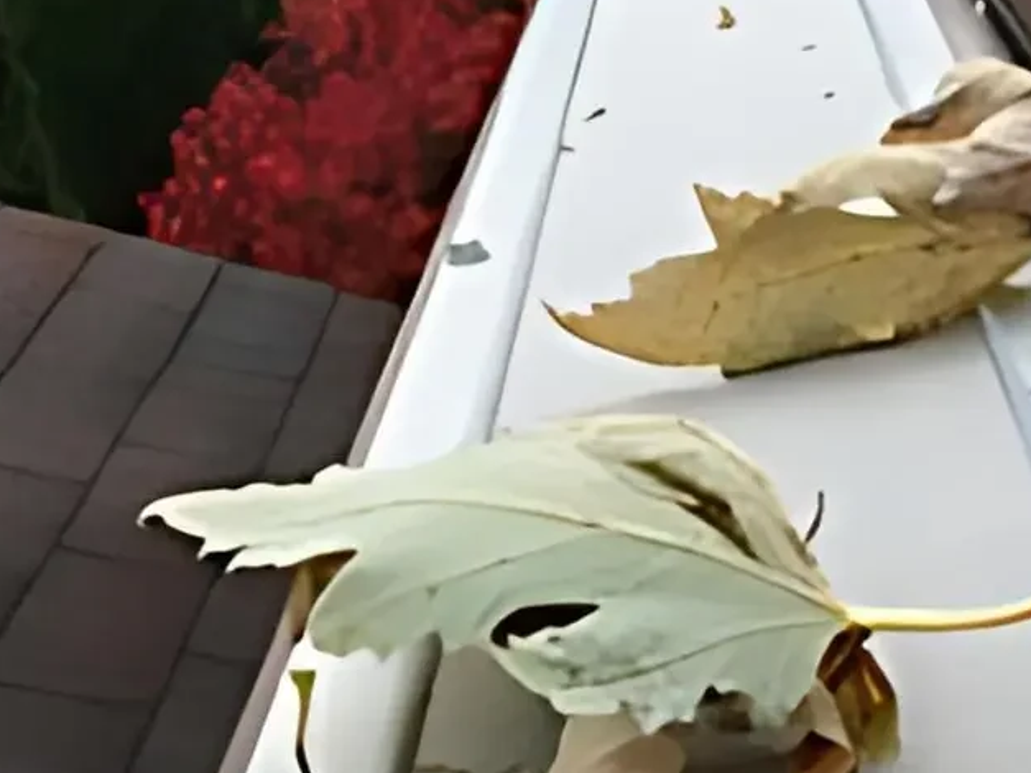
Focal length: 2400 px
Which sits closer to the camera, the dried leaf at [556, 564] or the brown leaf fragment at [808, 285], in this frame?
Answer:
dried leaf
